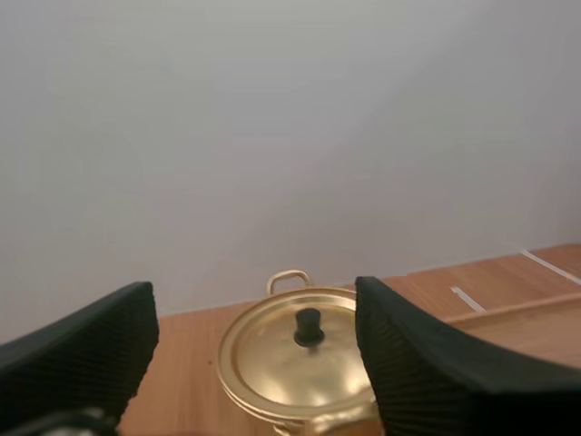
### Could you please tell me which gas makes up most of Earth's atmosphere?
Nitrogen

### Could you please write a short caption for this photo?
A gripper reaches toward shiny cookware on a wooden surface.

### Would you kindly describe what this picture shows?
Two dark gripper fingers frame a round gold-coloured lid with a black knob, resting on a brown surface in front of a plain pale wall.

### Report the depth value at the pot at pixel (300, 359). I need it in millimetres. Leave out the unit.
295

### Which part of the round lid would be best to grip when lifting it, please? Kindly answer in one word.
Knob

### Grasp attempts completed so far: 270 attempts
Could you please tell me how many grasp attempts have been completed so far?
270 attempts

